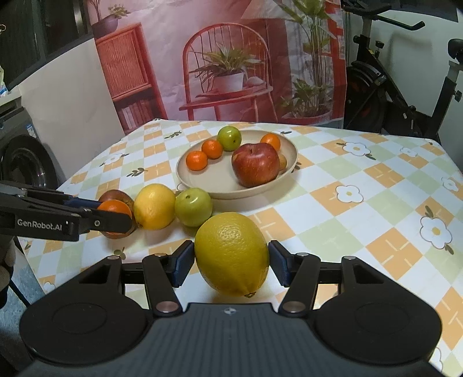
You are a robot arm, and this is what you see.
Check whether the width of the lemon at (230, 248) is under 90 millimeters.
Yes
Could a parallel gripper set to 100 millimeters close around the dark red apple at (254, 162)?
Yes
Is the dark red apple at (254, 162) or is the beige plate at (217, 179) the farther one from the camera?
The beige plate
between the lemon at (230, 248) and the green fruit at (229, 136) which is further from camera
The green fruit
